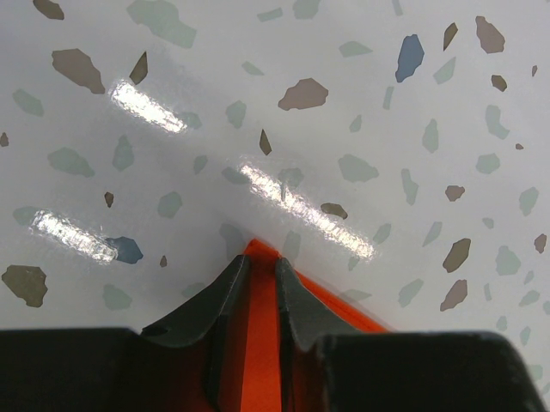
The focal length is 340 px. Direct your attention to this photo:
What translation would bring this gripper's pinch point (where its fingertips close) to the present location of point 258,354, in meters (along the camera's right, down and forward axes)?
(-0.003, 0.046, 0.012)

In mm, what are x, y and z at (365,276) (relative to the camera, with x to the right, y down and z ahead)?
(43, 34, 168)

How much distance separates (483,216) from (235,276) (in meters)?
0.14

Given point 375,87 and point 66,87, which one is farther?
point 375,87

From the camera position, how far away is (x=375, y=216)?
163mm

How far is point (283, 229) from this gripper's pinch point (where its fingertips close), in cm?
1.9

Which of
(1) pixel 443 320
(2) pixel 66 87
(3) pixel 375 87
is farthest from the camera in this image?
(1) pixel 443 320

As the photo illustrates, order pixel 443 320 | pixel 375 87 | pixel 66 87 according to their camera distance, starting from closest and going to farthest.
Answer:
pixel 66 87, pixel 375 87, pixel 443 320

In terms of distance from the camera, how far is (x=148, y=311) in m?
0.15

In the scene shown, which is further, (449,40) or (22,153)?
(449,40)

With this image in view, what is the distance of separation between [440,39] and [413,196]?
74 mm

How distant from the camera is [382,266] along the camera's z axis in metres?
0.17

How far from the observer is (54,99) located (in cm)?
12.7

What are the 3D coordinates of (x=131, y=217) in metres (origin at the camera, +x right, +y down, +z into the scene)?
(-0.063, 0.004, 0.140)

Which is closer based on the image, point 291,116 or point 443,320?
point 291,116

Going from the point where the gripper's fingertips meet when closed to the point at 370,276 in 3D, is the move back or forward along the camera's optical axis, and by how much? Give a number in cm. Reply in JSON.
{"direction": "forward", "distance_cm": 2.0}

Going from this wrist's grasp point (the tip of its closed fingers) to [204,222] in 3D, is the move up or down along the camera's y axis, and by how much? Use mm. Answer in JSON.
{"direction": "up", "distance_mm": 18}

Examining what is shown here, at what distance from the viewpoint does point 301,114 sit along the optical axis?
0.484 ft

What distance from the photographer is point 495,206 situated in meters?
0.18

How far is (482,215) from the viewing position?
6.93 inches

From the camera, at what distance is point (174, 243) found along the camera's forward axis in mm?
146

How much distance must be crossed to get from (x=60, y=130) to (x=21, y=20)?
1.57 inches

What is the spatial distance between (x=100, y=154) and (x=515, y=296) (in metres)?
0.23

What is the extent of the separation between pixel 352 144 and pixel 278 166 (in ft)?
0.12

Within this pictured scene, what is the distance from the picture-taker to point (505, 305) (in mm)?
190

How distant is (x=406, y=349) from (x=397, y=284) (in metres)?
0.15

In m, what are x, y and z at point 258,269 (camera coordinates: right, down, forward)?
(-0.010, 0.028, 0.154)
